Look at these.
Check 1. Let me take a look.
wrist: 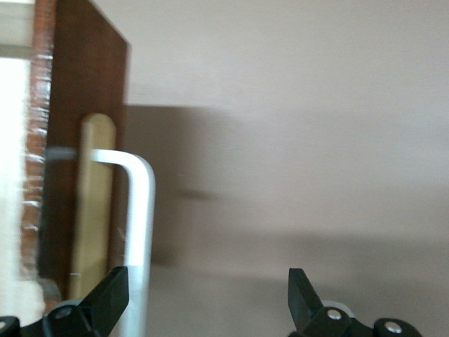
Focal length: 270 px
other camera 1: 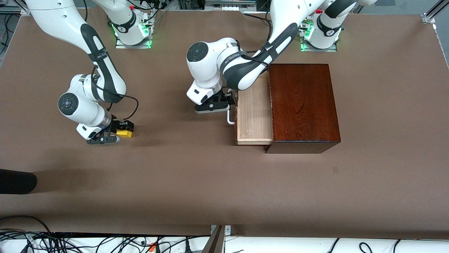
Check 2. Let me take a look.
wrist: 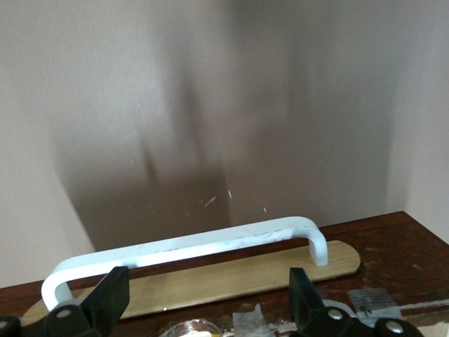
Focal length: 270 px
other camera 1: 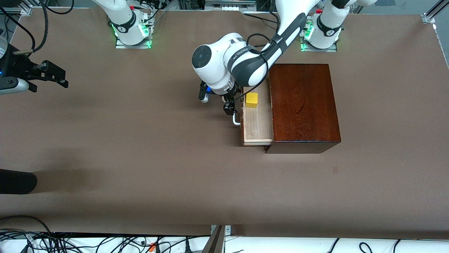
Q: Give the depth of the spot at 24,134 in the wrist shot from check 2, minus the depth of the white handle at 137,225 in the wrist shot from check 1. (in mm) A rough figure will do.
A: 114mm
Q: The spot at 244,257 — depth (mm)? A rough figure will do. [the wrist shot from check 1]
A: 290mm
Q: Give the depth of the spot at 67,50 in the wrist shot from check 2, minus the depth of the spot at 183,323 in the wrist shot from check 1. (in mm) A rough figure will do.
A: -61mm
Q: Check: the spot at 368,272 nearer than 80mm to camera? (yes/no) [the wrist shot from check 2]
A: No
